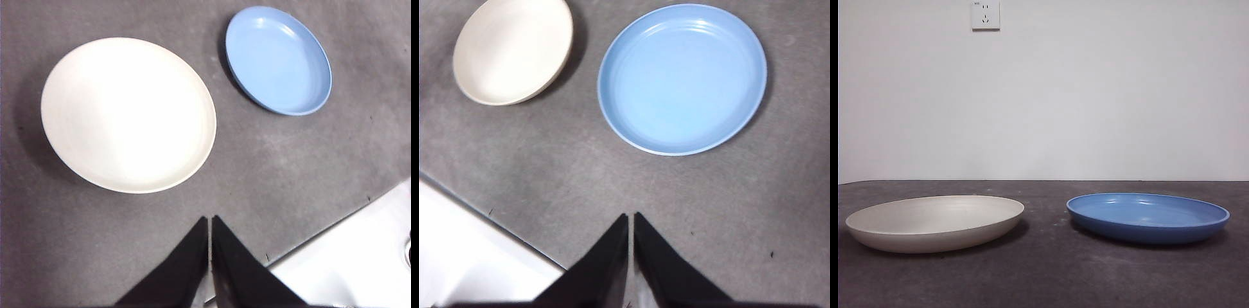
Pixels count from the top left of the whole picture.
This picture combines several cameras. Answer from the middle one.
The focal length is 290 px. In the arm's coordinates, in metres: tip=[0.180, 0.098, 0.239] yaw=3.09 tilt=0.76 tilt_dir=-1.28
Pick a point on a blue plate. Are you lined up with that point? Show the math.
Blue plate: at (682, 78)
Going straight down, the gripper lands at: (687, 242)
Offset right in the picture ~ 0.006 m
Offset up in the picture ~ 0.201 m
Picture right, in the arm's axes = (cos(yaw), sin(yaw)) = (cos(3.09), sin(3.09)) = (-0.999, 0.052)
Picture up, in the arm's axes = (-sin(yaw), cos(yaw)) = (-0.052, -0.999)
Move = offset right * picture right + offset up * picture up = 0.006 * (-0.999, 0.052) + 0.201 * (-0.052, -0.999) = (-0.016, -0.200) m
New position = tip + move = (0.180, 0.098) + (-0.016, -0.200) = (0.164, -0.102) m
Length of the move = sqrt((-0.016)**2 + (-0.200)**2) = 0.201 m
Lined up (within 0.02 m)? 0.201 >= 0.02, so no
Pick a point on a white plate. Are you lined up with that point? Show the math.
White plate: at (512, 48)
Going straight down, the gripper lands at: (687, 242)
Offset right in the picture ~ -0.250 m
Offset up in the picture ~ 0.284 m
Picture right, in the arm's axes = (cos(yaw), sin(yaw)) = (cos(3.09), sin(3.09)) = (-0.999, 0.052)
Picture up, in the arm's axes = (-sin(yaw), cos(yaw)) = (-0.052, -0.999)
Move = offset right * picture right + offset up * picture up = -0.250 * (-0.999, 0.052) + 0.284 * (-0.052, -0.999) = (0.235, -0.297) m
New position = tip + move = (0.180, 0.098) + (0.235, -0.297) = (0.415, -0.199) m
Length of the move = sqrt(0.235**2 + (-0.297)**2) = 0.379 m
Lined up (within 0.02 m)? 0.379 >= 0.02, so no
